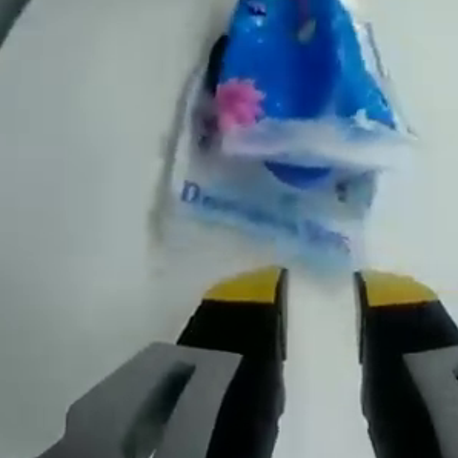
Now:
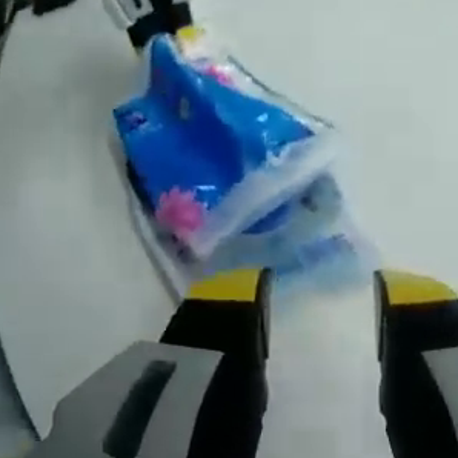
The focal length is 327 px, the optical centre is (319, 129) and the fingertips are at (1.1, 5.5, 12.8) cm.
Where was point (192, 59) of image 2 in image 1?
[342, 0]
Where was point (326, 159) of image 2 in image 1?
[387, 162]
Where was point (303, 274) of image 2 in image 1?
[295, 242]
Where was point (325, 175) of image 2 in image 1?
[372, 176]
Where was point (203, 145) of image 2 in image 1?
[300, 69]
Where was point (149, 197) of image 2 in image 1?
[219, 72]
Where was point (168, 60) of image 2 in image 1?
out of view
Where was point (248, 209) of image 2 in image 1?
[294, 147]
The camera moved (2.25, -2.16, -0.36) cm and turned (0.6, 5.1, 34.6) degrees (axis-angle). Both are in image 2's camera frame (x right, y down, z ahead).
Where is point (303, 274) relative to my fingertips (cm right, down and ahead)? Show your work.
Match in image 1: (295, 242)
Lens distortion: too large to triangulate
Depth ≈ 17.1 cm
Right of the camera ≈ -0.9 cm
Down from the camera ≈ 8.2 cm
From the fingertips = (right, down, depth) - fingertips = (-0.9, 8.2, 17.1) - (1.1, 5.5, 12.8) = (-2.0, 2.7, 4.3) cm
Would closing now pinch that exact spot? no
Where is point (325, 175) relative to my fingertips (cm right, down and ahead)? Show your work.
Match in image 1: (372, 176)
Lens distortion: small
With the camera's turn undone = (372, 176) rotated by (-0.6, -5.1, -34.6) degrees = (362, 149)
Parallax in x = 362 - 325 = 37 px
Pixels from centre = 362 - 319 = 43 px
Depth = (focal length * move right - pixels from centre * move ahead) / parallax = (327 * 2.25 - 43 * (-0.36)) / 37 = (735.75 - (-15.48)) / 37 = 751.23 / 37 = 20.3 cm
Right of the camera = (x - centre x) * depth / focal length = (325 - 319) * 20.3 / 327 = 0.4 cm
Down from the camera = (y - centre y) * depth / focal length = (175 - 129) * 20.3 / 327 = 2.9 cm
From the fingertips = (right, down, depth) - fingertips = (0.4, 2.9, 20.3) - (1.1, 5.5, 12.8) = (-0.7, -2.6, 7.5) cm
Would closing now pinch that exact spot? no
